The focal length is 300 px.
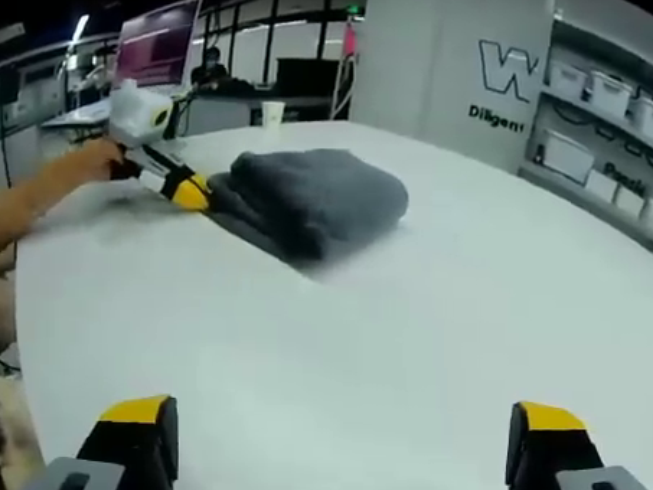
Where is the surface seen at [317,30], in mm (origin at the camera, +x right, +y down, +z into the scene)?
(-131, -2934, 3421)

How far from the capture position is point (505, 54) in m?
1.894

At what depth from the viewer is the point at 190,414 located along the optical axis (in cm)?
14.7

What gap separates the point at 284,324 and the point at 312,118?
2.753m

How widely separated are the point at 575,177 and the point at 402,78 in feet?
5.588

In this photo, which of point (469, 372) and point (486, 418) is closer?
point (486, 418)

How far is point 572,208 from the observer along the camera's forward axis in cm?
74.1

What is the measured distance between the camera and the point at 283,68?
142.79 inches

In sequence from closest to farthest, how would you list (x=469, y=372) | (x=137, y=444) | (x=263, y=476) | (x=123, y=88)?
1. (x=137, y=444)
2. (x=263, y=476)
3. (x=469, y=372)
4. (x=123, y=88)

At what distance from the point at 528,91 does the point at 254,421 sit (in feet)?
9.280

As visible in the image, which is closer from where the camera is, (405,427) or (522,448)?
(522,448)

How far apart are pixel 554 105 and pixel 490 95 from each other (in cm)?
57.4

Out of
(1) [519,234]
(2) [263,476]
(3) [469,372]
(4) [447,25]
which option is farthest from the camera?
(4) [447,25]

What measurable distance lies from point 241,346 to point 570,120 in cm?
278.0

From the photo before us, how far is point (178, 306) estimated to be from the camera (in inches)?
8.80

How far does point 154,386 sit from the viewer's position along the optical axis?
157 mm

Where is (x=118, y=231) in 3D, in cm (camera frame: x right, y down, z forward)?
(-25.3, -2.1, 31.1)

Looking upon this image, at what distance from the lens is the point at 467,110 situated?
2290mm

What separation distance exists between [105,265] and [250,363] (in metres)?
0.196

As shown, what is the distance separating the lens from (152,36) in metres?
0.544

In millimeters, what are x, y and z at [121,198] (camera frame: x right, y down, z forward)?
(-317, -78, 393)

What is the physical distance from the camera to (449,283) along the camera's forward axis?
0.982 feet
